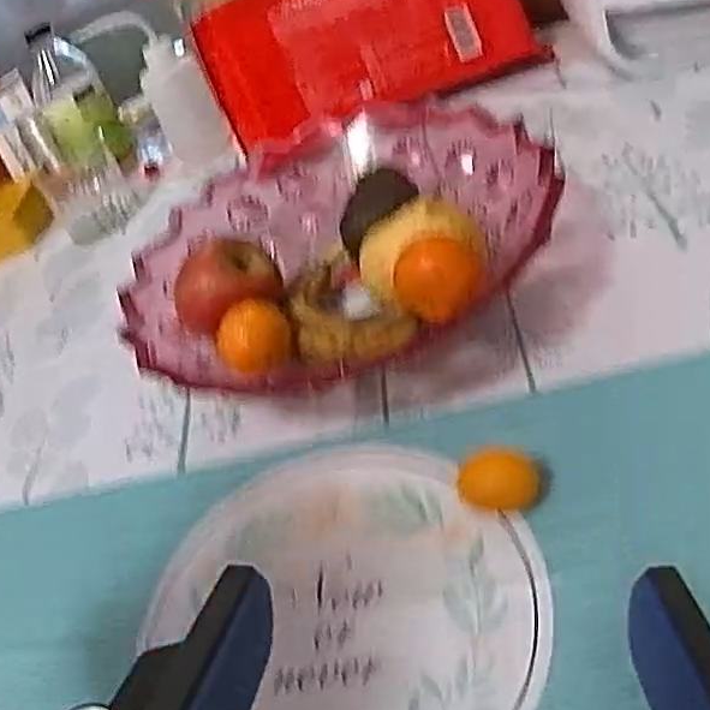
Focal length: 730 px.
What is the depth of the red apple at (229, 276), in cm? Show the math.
Physical size ~ 6.3 cm
Endpoints: (174, 304), (270, 257)
Apparent size = sqrt((270 - 174)**2 + (304 - 257)**2) = 107 px
Distance = focal length * physical size / apparent size = 730 * 6.3 / 107 = 43.0 cm
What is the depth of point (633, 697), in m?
0.266
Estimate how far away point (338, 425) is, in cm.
40.2
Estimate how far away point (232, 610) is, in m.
0.104
